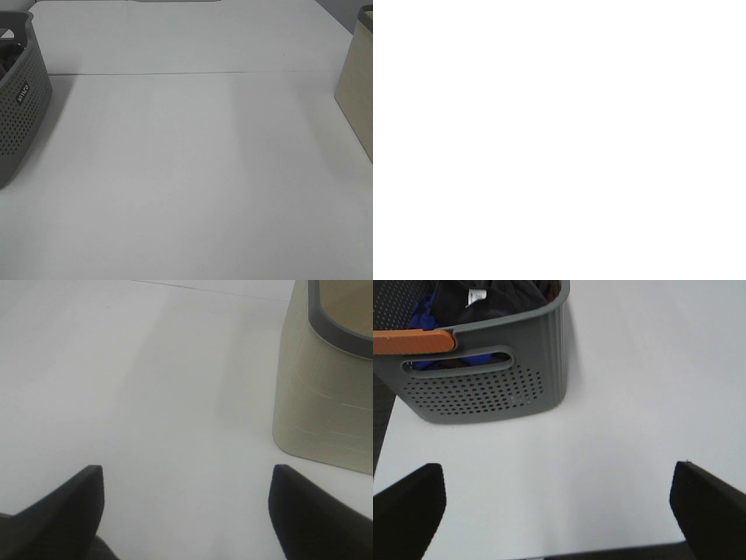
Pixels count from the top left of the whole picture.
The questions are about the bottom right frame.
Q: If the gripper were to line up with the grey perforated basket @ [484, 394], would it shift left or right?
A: Left
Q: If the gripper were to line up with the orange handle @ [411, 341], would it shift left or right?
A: Left
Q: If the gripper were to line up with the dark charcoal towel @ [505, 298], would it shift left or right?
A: Left
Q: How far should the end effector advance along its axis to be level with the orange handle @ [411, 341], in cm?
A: Roughly 17.7 cm
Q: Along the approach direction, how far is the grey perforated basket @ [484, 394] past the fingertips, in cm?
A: Roughly 25.3 cm
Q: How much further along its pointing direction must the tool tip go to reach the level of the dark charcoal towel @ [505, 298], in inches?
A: Roughly 13.7 in
